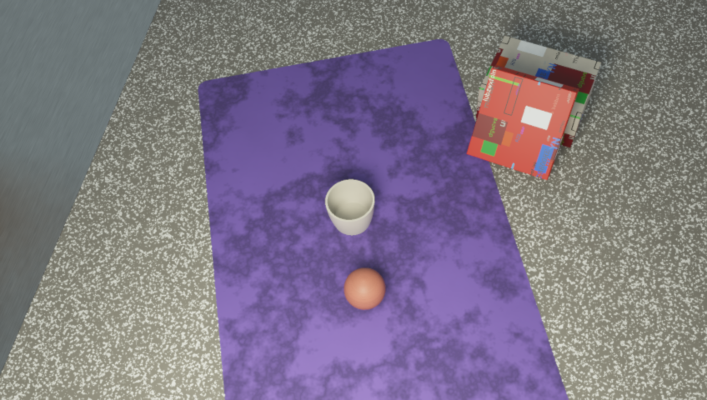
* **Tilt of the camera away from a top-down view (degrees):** 32
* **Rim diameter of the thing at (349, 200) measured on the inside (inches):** 2.1
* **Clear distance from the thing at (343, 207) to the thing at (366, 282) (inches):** 2.1
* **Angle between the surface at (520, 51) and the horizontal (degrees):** 0
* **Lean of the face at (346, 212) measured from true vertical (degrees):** 90
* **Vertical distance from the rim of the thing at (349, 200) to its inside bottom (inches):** 1.6
